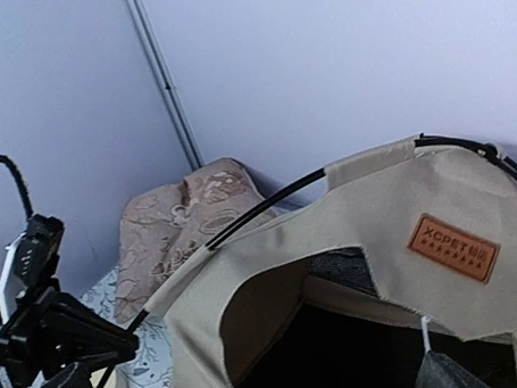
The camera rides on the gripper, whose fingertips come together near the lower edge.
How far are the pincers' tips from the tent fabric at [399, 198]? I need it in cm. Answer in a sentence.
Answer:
Distance is 22 cm.
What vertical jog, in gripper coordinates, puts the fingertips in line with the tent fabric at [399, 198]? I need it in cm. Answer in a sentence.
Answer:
The gripper should go 4 cm down.
